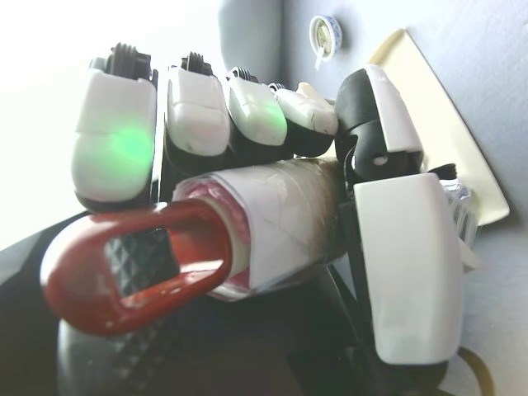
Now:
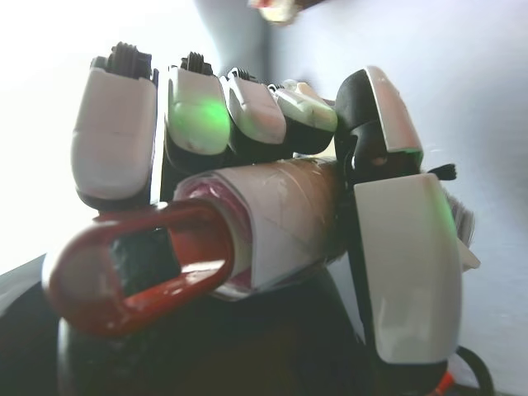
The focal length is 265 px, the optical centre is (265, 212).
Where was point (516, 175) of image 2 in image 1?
out of view
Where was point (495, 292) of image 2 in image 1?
out of view
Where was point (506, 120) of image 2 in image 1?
out of view
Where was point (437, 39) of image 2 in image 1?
out of view
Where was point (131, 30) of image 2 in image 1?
out of view
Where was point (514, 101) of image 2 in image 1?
out of view
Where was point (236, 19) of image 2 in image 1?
out of view
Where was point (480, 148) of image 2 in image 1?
out of view
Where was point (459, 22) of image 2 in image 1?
out of view
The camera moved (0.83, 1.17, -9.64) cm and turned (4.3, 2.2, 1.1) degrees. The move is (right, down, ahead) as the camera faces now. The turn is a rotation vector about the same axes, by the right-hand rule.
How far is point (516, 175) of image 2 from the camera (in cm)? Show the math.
Match in image 1: out of view, so can't triangulate
Depth ≈ 19.2 cm
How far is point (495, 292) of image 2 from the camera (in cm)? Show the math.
Match in image 1: out of view, so can't triangulate
Depth ≈ 25.7 cm
